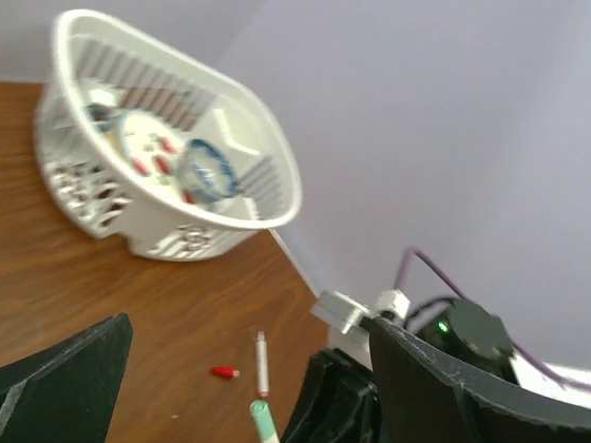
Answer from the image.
Prompt: Going 1 centimeter along the direction the fingers point: short of the green cap at (x=260, y=410) still?
Response: Yep.

Prompt: How much left-right adjustment before the fingers are lined up with the green cap at (x=260, y=410)?
Response: Right 0.1 centimeters.

